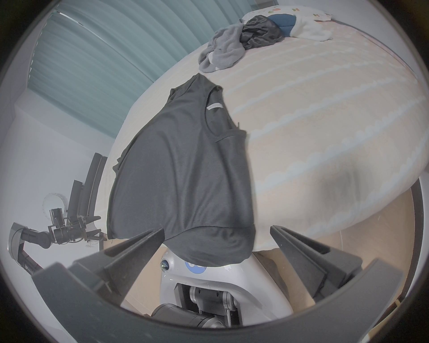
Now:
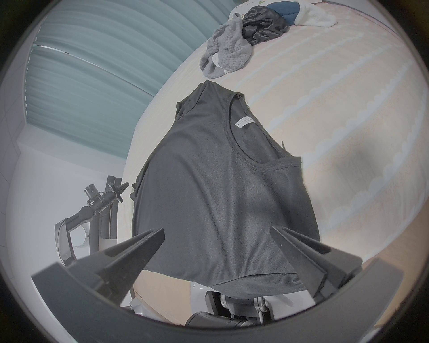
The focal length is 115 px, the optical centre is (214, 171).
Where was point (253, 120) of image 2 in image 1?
[221, 106]
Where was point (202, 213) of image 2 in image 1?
[168, 175]
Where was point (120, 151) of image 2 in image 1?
[111, 131]
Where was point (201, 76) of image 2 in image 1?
[197, 70]
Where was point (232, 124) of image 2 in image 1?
[206, 108]
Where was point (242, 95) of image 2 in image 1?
[221, 88]
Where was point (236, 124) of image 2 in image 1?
[207, 107]
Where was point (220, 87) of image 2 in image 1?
[207, 80]
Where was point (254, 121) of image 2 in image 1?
[222, 107]
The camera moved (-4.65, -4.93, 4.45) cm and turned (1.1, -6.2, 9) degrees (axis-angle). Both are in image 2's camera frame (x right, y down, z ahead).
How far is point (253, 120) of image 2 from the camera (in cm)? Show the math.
Match in image 1: (221, 106)
Lens distortion: too large to triangulate
Depth ≈ 18.4 cm
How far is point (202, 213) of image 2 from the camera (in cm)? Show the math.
Match in image 1: (168, 175)
Lens distortion: small
Without the rotation = (168, 175) rotated by (-1.1, 6.2, -9) degrees = (183, 183)
Parallax in y = 183 − 213 = -30 px
Pixels from centre = 183 − 171 = 12 px
Depth = (focal length × move down − pixels from centre × move ahead) / parallax = (115 × (-4.93) − 12 × 4.45) / (-30) = (-566.95 − 53.4) / (-30) = -620.35 / (-30) = 20.7 cm
